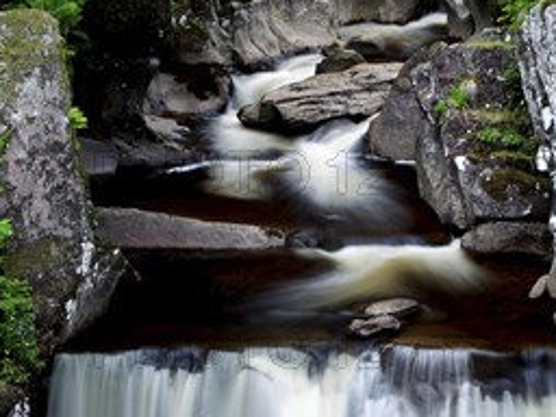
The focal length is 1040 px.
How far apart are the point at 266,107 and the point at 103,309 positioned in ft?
20.9

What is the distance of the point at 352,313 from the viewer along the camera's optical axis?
1017cm

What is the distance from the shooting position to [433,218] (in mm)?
12719

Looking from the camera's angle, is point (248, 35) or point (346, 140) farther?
point (248, 35)

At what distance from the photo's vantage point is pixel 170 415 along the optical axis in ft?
29.4

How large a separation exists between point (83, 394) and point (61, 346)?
54 cm

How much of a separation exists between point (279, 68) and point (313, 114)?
2.85 m

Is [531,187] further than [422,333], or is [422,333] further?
[531,187]

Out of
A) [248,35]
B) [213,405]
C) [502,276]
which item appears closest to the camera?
[213,405]

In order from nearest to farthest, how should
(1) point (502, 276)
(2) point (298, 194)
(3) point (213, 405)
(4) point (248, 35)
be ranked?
(3) point (213, 405) < (1) point (502, 276) < (2) point (298, 194) < (4) point (248, 35)

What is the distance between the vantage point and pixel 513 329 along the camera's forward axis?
32.1 ft

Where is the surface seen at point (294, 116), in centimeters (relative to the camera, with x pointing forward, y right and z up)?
(1552, 24, 137)

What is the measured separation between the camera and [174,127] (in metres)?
15.9

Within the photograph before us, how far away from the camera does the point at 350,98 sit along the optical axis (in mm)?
15698

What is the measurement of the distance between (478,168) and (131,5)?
5714mm

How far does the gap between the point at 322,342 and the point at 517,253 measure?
10.7 ft

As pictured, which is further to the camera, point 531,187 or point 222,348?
point 531,187

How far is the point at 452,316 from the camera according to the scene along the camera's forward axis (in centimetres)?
1015

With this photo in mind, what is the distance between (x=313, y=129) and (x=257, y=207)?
8.32ft

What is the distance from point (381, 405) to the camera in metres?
8.87

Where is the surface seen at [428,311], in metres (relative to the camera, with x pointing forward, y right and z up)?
(10.26, 1.49, -1.02)

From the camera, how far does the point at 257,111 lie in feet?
52.2

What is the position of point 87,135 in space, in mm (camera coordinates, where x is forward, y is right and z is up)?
(15013, -2708, 1035)
